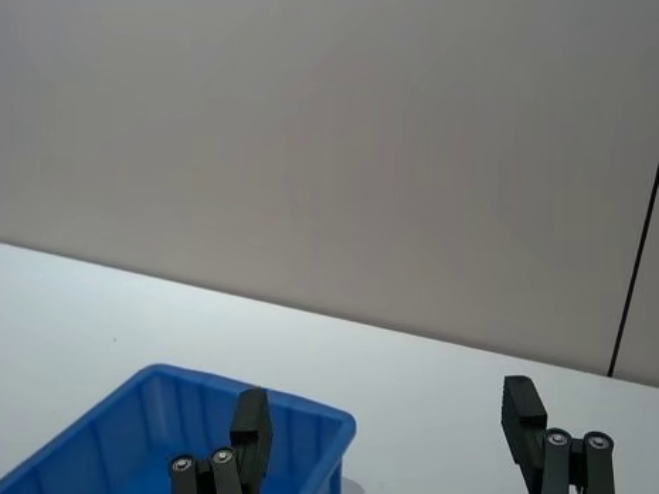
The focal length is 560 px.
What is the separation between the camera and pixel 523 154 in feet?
1.696

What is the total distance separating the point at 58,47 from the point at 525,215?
1.928 feet

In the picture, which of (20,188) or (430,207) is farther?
(20,188)

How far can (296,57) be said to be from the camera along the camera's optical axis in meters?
0.581

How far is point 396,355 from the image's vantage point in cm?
58.7

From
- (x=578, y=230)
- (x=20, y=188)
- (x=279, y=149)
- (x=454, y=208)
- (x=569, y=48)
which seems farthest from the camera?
(x=20, y=188)

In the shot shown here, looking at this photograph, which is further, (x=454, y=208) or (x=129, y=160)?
(x=129, y=160)

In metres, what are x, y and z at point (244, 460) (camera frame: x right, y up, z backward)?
(-0.022, -0.056, -0.145)

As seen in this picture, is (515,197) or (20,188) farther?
(20,188)

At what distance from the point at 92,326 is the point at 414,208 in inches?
15.19

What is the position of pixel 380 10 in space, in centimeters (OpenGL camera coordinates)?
(4.9, 22.4, -52.9)

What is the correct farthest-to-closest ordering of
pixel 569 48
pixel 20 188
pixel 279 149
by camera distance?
pixel 20 188 > pixel 279 149 > pixel 569 48

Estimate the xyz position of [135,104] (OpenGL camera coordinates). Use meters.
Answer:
(-0.232, 0.172, -0.690)

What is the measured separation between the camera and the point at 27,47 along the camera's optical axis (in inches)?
28.55

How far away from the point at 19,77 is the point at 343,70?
45.7cm

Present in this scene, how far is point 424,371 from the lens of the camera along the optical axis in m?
0.561

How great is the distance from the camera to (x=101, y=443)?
40.1 cm

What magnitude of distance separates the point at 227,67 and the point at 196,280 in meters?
0.282

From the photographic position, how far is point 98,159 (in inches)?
29.34

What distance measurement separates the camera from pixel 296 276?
2.230ft

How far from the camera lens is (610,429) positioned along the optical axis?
1.554 feet

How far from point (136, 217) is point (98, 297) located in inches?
4.58

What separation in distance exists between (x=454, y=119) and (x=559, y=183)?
0.382 ft
